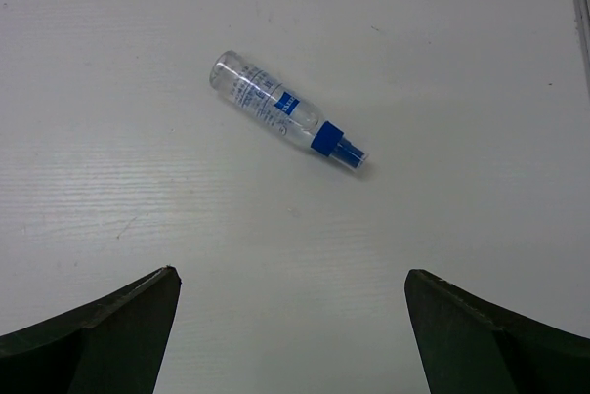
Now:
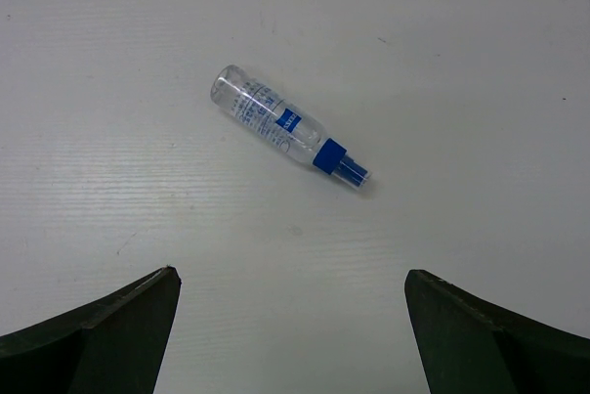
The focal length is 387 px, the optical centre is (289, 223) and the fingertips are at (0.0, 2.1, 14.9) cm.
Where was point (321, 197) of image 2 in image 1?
[319, 179]
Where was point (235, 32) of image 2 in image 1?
[232, 20]
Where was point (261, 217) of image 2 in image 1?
[260, 200]
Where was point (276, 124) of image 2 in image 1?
[275, 107]
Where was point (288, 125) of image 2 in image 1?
[287, 108]
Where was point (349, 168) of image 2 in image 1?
[346, 150]
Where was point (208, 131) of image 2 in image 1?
[207, 116]
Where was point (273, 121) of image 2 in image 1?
[271, 105]
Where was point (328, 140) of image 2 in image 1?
[325, 123]
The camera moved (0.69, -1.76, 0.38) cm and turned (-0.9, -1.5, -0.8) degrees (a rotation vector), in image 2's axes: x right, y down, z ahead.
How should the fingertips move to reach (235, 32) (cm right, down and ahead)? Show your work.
Match in image 1: (232, 20)
Lens distortion: small
Without the rotation = (232, 20) rotated by (0.9, 1.5, 0.8) degrees = (245, 12)
Parallax in y = 12 - 32 = -20 px
Pixels from centre = 12 - 223 = -211 px
Depth = (focal length × move down - pixels from centre × move ahead) / parallax = (387 × (-1.76) - (-211) × 0.38) / (-20) = (-681.12 - (-80.18)) / (-20) = -600.94 / (-20) = 30.0 cm
Right of the camera = (x - centre x) × depth / focal length = (235 - 289) × 30.0 / 387 = -4.2 cm
Down from the camera = (y - centre y) × depth / focal length = (32 - 223) × 30.0 / 387 = -14.8 cm
From the fingertips = (right, down, depth) - fingertips = (-4.2, -14.8, 30.0) - (0.0, 2.1, 14.9) = (-4.2, -16.9, 15.1) cm
Between the fingers? no
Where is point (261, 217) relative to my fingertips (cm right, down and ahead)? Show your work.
Match in image 1: (260, 200)
Lens distortion: small
Without the rotation = (260, 200) rotated by (0.9, 1.5, 0.8) degrees = (271, 194)
Parallax in y = 194 - 217 = -23 px
Pixels from centre = 194 - 223 = -29 px
Depth = (focal length × move down - pixels from centre × move ahead) / parallax = (387 × (-1.76) - (-29) × 0.38) / (-23) = (-681.12 - (-11.02)) / (-23) = -670.1 / (-23) = 29.1 cm
Right of the camera = (x - centre x) × depth / focal length = (261 - 289) × 29.1 / 387 = -2.1 cm
Down from the camera = (y - centre y) × depth / focal length = (217 - 223) × 29.1 / 387 = -0.5 cm
From the fingertips = (right, down, depth) - fingertips = (-2.1, -0.5, 29.1) - (0.0, 2.1, 14.9) = (-2.1, -2.6, 14.2) cm
Between the fingers? no
